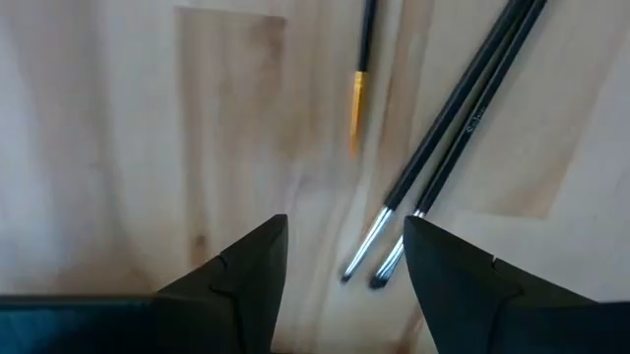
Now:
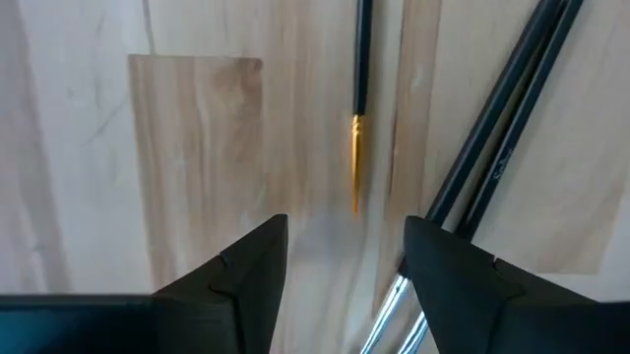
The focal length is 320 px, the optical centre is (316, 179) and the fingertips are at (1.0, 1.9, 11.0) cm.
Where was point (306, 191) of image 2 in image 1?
[315, 132]
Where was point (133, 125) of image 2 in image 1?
[177, 70]
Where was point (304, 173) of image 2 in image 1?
[314, 118]
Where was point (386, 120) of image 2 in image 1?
[384, 77]
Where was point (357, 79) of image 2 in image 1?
[363, 42]
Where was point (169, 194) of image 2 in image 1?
[203, 131]
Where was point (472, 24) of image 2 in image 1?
[462, 2]
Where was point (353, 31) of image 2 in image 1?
[363, 1]
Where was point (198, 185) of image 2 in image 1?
[227, 125]
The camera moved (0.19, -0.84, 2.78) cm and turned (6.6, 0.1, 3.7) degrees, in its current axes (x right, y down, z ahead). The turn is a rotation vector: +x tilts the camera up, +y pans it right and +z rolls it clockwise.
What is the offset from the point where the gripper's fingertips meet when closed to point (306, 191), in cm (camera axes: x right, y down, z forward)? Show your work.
In image 1: (315, 132)
Lens distortion: small
Without the rotation = (315, 132) rotated by (-6.6, -0.1, -3.7) degrees = (313, 169)
Parallax in y = 169 - 191 = -22 px
Pixels from centre = 169 - 179 = -10 px
Depth = (focal length × move down - pixels from centre × move ahead) / parallax = (320 × (-0.84) - (-10) × 2.78) / (-22) = (-268.8 - (-27.8)) / (-22) = -241 / (-22) = 11.0 cm
Right of the camera = (x - centre x) × depth / focal length = (306 - 316) × 11.0 / 320 = -0.3 cm
Down from the camera = (y - centre y) × depth / focal length = (191 - 179) × 11.0 / 320 = 0.4 cm
From the fingertips = (right, down, depth) - fingertips = (-0.3, 0.4, 11.0) - (1.0, 1.9, 11.0) = (-1.3, -1.5, 0.0) cm
Between the fingers? maybe
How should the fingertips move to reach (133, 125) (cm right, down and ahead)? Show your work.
In image 1: (177, 70)
Lens distortion: small
Without the rotation = (177, 70) rotated by (-6.6, -0.1, -3.7) degrees = (175, 118)
Parallax in x = 175 - 133 = 42 px
Pixels from centre = 175 - 316 = -141 px
Depth = (focal length × move right - pixels from centre × move ahead) / parallax = (320 × 0.19 - (-141) × 2.78) / 42 = (60.8 - (-391.98)) / 42 = 452.78 / 42 = 10.8 cm
Right of the camera = (x - centre x) × depth / focal length = (133 - 316) × 10.8 / 320 = -6.2 cm
Down from the camera = (y - centre y) × depth / focal length = (125 - 179) × 10.8 / 320 = -1.8 cm
From the fingertips = (right, down, depth) - fingertips = (-6.2, -1.8, 10.8) - (1.0, 1.9, 11.0) = (-7.2, -3.7, -0.2) cm
Between the fingers? no
